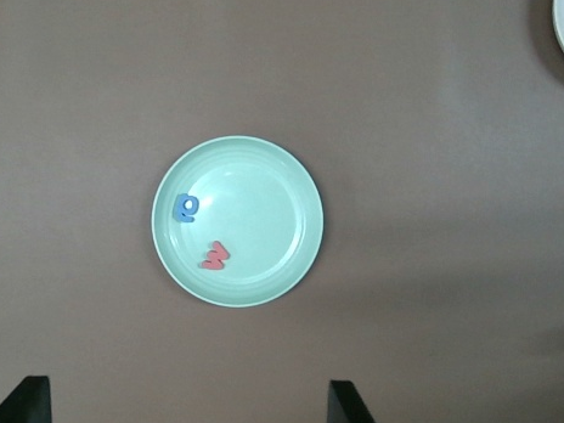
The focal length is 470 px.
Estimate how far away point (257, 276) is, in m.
0.569
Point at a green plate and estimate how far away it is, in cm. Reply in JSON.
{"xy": [236, 213], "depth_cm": 57.0}
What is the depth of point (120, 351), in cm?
59.0
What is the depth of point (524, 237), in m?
0.556
